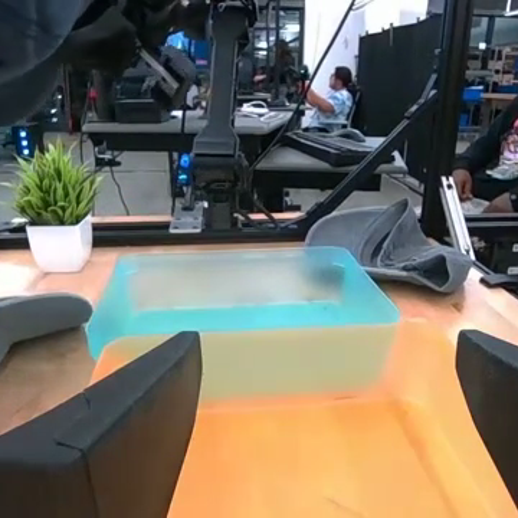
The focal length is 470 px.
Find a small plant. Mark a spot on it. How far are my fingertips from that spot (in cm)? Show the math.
Where the fingertips would meet: pixel (323, 345), depth ~ 11.0 cm
Small plant: pixel (56, 186), depth ~ 59.3 cm
Ahead = object depth - fingertip depth = 59.3 - 11.0 = 48.3 cm
Right of the fingertips ~ -29.5 cm
Down from the fingertips ~ -11.9 cm
Straight-line distance = sqrt(ahead**2 + right**2 + down**2) = sqrt(48.3**2 + (-29.5)**2 + (-11.9)**2) = 57.8 cm
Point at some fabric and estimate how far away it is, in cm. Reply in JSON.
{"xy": [377, 232], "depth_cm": 69.2}
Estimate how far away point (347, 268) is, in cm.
52.0
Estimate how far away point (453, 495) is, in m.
0.296
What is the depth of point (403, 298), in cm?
57.4
